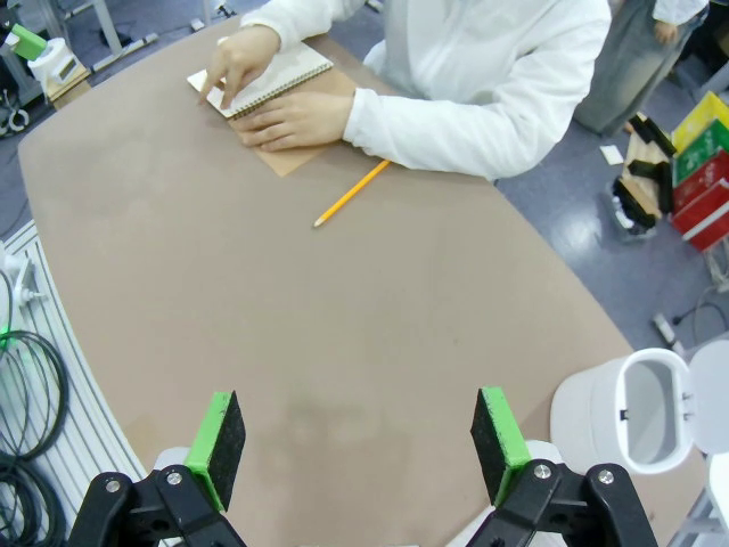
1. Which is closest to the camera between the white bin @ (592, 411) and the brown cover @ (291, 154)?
The closer one is the white bin.
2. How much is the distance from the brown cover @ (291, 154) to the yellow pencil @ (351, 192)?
I'd say 10.8 cm.
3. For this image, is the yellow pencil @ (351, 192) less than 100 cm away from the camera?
yes
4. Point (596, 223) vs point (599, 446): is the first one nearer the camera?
no
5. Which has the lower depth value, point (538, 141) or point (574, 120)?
The closer one is point (538, 141).
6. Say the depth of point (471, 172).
Estimated at 56.4 cm.
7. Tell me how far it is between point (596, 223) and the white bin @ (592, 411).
roughly 160.9 cm
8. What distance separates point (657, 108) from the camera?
Looks like 214.8 cm.
